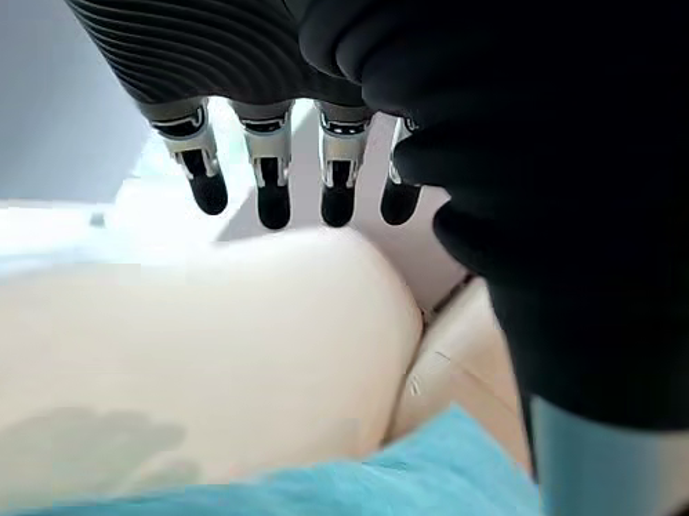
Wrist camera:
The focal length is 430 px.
> What's the camera's distance to the point at (198, 31)? A rough figure will do. Answer in a sentence.
That's 9 centimeters.
> Which object lies further away from the lens, the point at (225, 17) or the point at (198, 170)? Answer in a sentence.
The more distant is the point at (198, 170).
> Quick one: the point at (187, 119) nearer the lens than the point at (631, 504)? (Y/N)
N
